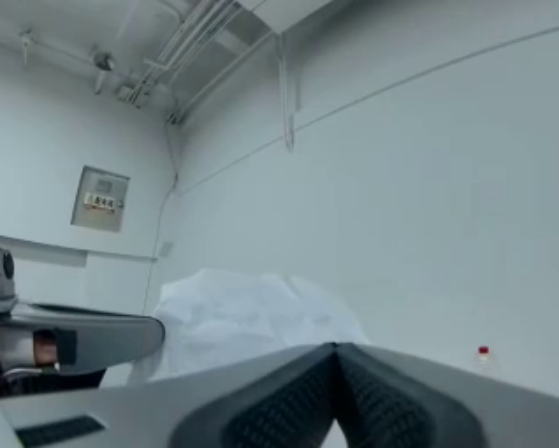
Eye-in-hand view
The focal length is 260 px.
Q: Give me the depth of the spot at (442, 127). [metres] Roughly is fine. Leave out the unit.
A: 0.88
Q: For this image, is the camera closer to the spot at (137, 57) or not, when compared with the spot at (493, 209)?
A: no
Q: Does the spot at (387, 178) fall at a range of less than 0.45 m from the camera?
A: no
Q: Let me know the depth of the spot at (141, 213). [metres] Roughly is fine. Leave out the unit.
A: 2.58
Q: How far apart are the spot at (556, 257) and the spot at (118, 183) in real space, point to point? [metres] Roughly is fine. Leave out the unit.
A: 3.14
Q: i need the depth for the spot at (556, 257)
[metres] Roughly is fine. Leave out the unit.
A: 0.54
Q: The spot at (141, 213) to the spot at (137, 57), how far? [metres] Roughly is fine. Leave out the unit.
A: 1.47
